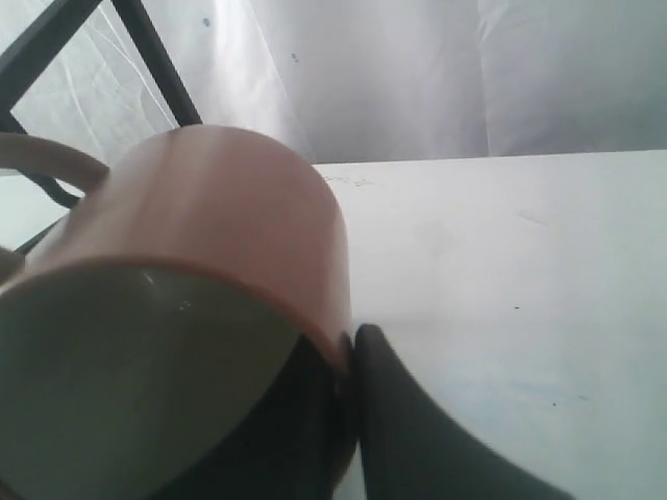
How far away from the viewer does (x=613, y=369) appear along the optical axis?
38.0cm

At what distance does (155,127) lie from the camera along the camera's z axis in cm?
83.8

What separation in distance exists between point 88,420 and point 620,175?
0.519 meters

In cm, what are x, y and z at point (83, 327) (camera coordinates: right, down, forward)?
(-6.6, 2.6, 13.8)

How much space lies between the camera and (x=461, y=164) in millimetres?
566

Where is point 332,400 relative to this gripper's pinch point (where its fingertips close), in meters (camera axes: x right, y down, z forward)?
(0.001, 0.000, -0.023)

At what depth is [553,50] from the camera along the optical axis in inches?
21.63

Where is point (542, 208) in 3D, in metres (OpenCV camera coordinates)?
(0.203, -0.020, 0.498)

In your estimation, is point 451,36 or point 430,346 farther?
point 451,36

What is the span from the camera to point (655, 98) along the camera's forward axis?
0.557 meters

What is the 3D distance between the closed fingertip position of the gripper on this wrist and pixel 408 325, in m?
0.328

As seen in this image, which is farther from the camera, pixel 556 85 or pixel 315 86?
pixel 315 86

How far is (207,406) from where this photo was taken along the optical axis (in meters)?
0.152

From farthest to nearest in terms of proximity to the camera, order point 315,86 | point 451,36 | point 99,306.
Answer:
point 315,86 > point 451,36 > point 99,306

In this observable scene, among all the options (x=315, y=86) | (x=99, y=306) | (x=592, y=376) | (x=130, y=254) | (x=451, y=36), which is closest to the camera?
(x=130, y=254)

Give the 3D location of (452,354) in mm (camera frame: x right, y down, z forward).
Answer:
(96, 100, 412)

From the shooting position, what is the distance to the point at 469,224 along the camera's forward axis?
50.2 centimetres

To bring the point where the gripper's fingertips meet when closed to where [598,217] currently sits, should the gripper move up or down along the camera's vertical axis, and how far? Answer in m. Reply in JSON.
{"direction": "up", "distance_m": 0.044}

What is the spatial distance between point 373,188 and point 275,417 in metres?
0.493

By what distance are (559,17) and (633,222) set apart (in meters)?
0.219

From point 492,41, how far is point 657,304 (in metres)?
0.314

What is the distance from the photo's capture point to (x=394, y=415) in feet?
0.254

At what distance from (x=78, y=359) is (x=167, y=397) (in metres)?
0.027

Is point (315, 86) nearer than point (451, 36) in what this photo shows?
No

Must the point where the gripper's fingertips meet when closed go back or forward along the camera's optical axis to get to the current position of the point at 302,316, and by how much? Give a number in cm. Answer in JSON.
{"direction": "back", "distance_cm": 2.2}

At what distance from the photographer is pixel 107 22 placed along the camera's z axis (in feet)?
2.350

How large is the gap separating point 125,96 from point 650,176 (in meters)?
0.718
